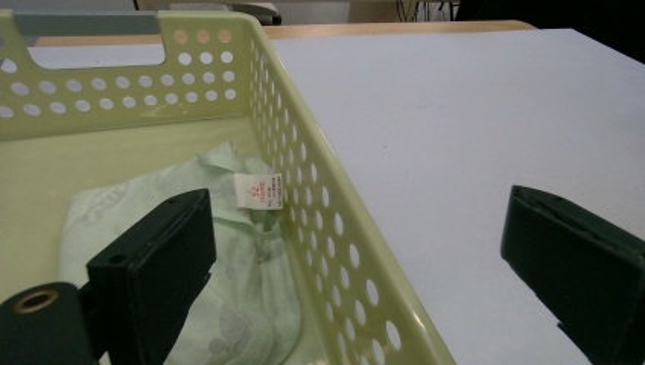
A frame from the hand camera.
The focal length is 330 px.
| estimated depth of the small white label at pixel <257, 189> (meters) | 0.19 |
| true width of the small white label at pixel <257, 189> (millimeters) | 26 |
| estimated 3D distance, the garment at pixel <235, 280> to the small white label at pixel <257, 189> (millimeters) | 52 |
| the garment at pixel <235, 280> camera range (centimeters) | 16 |
